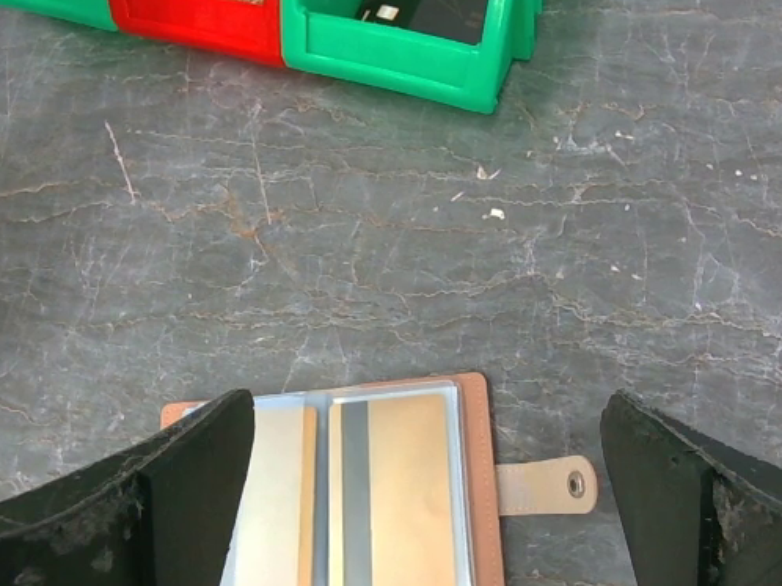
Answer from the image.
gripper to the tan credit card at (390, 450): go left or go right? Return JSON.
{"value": "left"}
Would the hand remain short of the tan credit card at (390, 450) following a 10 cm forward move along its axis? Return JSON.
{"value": false}
